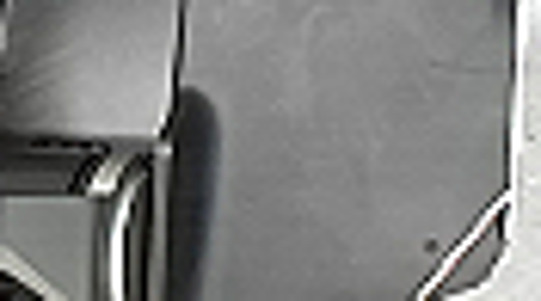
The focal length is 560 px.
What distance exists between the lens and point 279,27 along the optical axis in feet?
1.34

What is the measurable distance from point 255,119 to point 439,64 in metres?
0.12

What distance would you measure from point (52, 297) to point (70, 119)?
0.656 ft

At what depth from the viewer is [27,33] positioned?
1.528 ft

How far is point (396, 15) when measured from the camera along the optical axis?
0.40 m

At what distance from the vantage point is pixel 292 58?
40.3 centimetres

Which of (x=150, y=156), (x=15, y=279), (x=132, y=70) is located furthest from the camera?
(x=132, y=70)

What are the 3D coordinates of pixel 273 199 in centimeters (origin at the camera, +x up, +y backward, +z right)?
(-3.4, -38.8, 0.1)

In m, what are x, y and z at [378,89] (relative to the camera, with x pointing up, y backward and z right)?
(0.040, -0.394, 0.070)

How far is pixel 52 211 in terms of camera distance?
0.901 feet

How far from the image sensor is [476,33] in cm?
39.1

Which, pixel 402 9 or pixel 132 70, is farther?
pixel 132 70

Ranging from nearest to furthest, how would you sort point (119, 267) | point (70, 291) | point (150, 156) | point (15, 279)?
point (15, 279)
point (70, 291)
point (119, 267)
point (150, 156)

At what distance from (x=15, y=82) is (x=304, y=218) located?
0.27m

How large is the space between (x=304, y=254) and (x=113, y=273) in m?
0.13

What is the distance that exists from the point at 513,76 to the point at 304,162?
137 mm

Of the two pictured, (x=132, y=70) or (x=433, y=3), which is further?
(x=132, y=70)

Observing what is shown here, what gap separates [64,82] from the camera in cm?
44.9

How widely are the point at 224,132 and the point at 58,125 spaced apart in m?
0.15

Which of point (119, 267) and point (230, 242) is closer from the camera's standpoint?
point (119, 267)

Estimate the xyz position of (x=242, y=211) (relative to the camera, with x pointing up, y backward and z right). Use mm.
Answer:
(-43, -387, -20)

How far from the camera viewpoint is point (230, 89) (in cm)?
40.3

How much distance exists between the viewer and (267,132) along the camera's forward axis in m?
0.40
